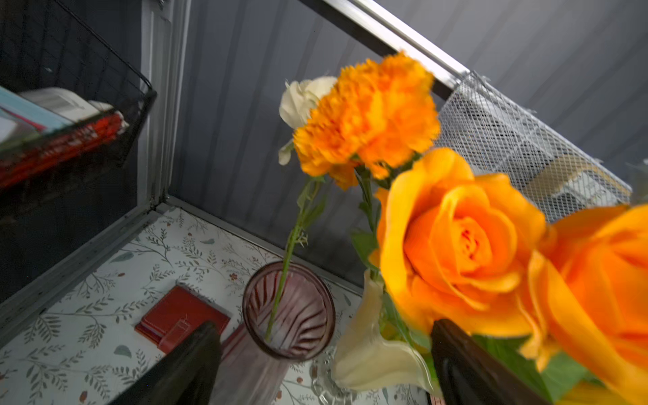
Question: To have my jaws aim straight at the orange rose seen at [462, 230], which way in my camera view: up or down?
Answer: It has to go up to point at the orange rose seen at [462, 230].

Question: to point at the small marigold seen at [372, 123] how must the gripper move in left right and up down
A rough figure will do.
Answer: Correction is 1 inch right and 3 inches up.

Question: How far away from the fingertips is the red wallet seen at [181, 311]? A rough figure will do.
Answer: Estimated at 14 inches.

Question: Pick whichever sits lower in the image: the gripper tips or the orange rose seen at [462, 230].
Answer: The gripper tips are lower in the image.

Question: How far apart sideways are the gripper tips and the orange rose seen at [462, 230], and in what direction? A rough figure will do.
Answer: Close to 2 inches right.

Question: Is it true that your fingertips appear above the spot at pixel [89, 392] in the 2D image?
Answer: Yes.

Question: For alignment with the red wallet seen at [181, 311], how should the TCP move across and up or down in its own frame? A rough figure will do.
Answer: Aligning the claw with the red wallet seen at [181, 311] in gripper coordinates takes 9 inches left and 8 inches down.

